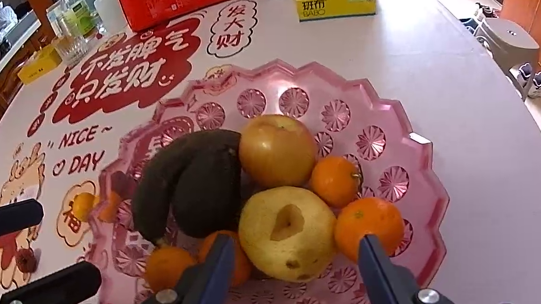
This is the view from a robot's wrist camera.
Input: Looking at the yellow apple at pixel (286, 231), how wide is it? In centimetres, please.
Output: 6.6
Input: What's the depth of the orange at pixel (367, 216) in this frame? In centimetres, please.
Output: 17.2
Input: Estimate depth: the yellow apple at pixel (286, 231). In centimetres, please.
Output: 18.5
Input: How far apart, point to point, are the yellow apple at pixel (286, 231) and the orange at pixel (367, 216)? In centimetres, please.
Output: 5.3
